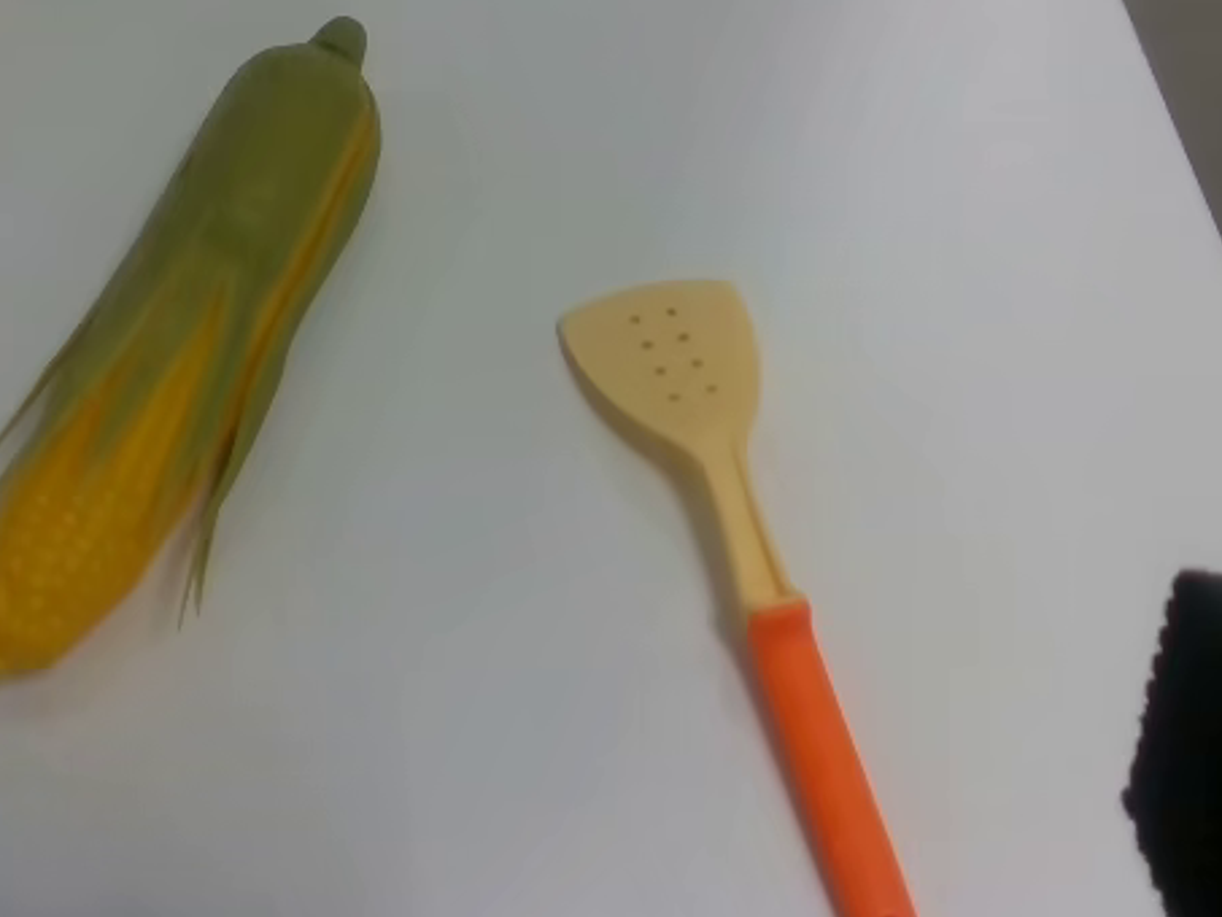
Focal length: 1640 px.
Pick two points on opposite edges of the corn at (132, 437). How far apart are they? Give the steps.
Real size ≈ 18.2 cm
Edge pixels: (35, 670), (294, 48)
Size in pixels = sqrt((294 - 35)^2 + (670 - 48)^2) = 674 px
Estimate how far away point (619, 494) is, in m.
0.42
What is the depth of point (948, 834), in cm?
37.4
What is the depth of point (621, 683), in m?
0.39
